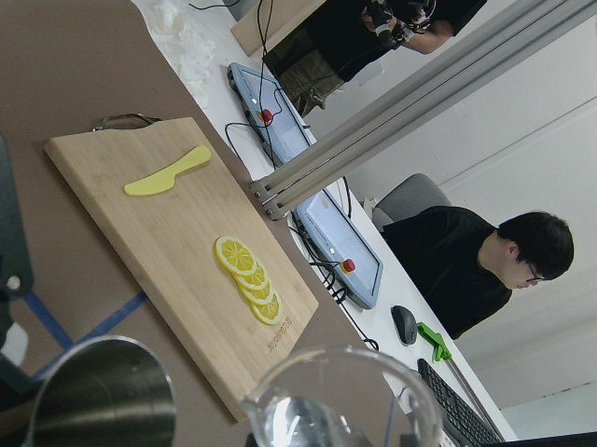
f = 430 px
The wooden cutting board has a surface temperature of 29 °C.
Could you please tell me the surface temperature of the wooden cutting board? The surface temperature of the wooden cutting board is 29 °C.
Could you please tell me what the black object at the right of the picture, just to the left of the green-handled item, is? A computer mouse
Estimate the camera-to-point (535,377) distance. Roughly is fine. About 2.1 meters.
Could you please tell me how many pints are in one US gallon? Eight pints
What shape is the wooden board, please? The wooden board is rectangular.
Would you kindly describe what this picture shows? A tilted view of a workspace shows a wooden cutting board with a yellow knife and lemon slices on it, a metal cup and a clear glass in front, and people beside a white table in the background.
